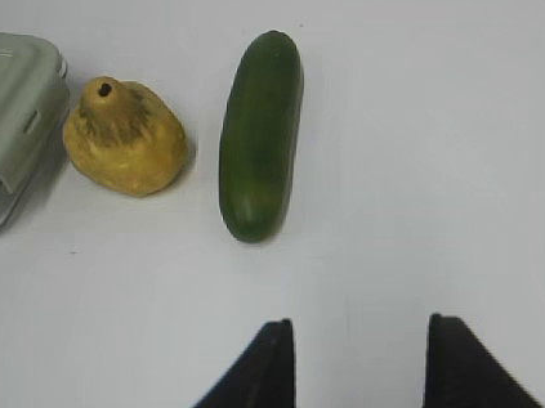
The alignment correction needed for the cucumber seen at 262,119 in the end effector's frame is 0.057 m left and 0.028 m down.
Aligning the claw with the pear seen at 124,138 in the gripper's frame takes 0.131 m left and 0.030 m down.
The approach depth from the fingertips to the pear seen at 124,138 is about 0.258 m.
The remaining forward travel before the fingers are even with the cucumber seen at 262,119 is 0.296 m.
